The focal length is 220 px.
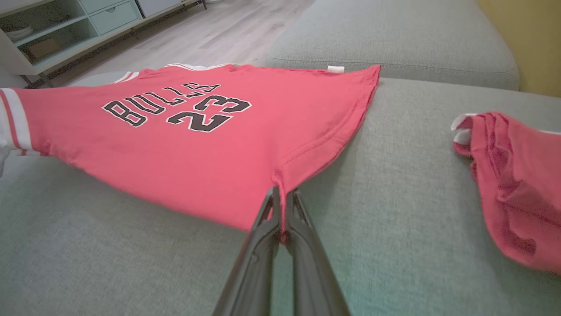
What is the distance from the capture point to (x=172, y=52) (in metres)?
1.631

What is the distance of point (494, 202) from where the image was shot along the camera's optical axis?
0.132m

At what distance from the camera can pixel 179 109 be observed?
259 mm

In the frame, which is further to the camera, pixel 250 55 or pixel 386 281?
pixel 250 55

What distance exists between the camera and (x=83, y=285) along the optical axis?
16.0 centimetres

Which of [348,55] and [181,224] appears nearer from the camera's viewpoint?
[181,224]

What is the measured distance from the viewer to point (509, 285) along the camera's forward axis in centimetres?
12.7

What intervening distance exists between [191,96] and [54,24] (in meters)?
2.075

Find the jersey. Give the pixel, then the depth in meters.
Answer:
[184,145], 0.202 meters

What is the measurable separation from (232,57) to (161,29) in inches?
55.15

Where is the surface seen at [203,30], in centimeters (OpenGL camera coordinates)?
(-70.9, 131.9, -193.3)

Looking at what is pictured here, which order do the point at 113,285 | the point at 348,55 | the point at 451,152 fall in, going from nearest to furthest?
the point at 113,285 → the point at 451,152 → the point at 348,55

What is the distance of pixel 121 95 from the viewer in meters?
0.281

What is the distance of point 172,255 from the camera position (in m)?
0.165

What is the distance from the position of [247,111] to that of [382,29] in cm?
43.3

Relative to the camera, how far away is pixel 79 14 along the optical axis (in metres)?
1.483

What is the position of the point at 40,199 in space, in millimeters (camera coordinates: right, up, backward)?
(-263, -27, -224)

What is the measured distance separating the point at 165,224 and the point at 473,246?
0.234 metres
